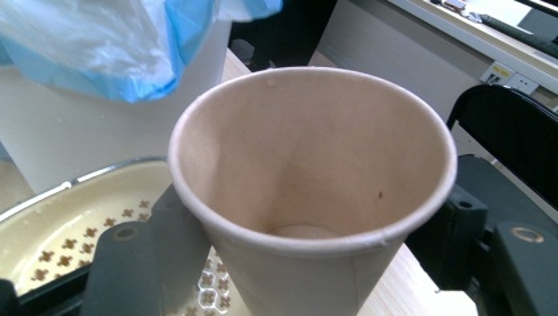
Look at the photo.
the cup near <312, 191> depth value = 148 mm
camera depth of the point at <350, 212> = 137 mm
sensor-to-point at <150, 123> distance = 225 mm
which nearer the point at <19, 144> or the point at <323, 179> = the point at <323, 179>
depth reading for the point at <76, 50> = 153 mm
